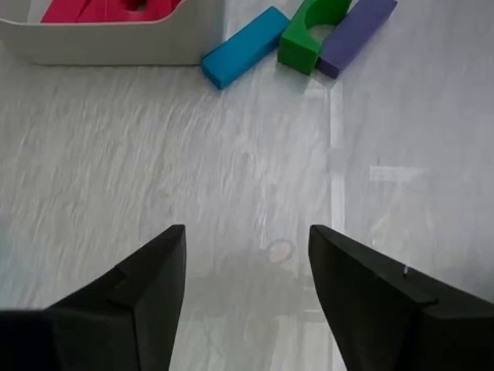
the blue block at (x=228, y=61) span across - 0.03 metres.
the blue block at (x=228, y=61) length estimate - 0.08 metres.
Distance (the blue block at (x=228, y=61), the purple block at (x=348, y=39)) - 0.09 metres.
